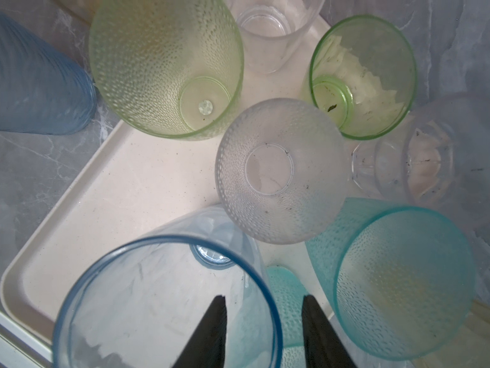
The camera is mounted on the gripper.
Which sideways direction, left or right, would bring the gripper nearer to the light-blue tumbler at pixel x=118, y=314 as the camera sees it?
(A) right (B) left
(B) left
Which side of the photo is the light-blue tumbler at pixel x=118, y=314 on, right or left?
(A) right (B) left
(B) left
